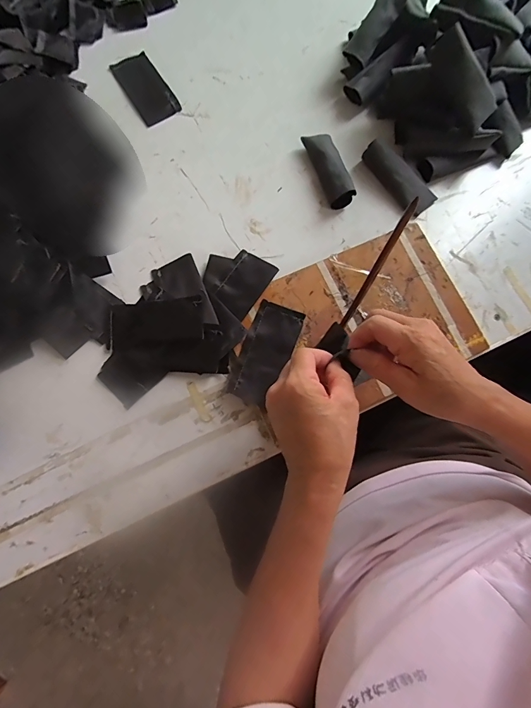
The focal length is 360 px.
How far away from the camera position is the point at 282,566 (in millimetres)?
265

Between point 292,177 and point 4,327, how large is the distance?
1.273 feet

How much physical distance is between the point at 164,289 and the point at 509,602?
1.336 ft

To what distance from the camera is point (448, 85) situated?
41.6 cm

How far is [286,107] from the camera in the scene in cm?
50.2

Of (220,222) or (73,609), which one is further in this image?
(73,609)

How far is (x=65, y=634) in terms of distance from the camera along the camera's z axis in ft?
3.418

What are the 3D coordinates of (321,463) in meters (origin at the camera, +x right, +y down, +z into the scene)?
(0.041, 0.080, 0.261)

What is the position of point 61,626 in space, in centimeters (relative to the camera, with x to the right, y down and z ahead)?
(-59.2, 79.1, 103.9)

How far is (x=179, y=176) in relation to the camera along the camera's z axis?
0.473 metres

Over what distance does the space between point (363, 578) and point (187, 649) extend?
108.2 cm

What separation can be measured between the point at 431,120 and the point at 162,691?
150.6 centimetres

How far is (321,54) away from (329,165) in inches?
8.06

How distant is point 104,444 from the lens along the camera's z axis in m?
0.398

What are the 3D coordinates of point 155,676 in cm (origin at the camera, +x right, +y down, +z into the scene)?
(-32.1, 93.8, 103.9)

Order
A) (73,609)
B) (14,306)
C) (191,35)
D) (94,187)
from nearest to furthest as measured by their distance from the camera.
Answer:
(14,306), (94,187), (191,35), (73,609)

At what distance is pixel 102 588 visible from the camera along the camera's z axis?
41.97 inches

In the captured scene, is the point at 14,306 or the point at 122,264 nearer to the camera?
the point at 14,306

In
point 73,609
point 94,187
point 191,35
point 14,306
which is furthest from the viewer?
point 73,609

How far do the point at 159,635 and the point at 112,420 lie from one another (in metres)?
1.007

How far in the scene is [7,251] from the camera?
374 mm

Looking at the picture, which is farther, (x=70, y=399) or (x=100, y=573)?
(x=100, y=573)

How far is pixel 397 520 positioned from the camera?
1.072 feet
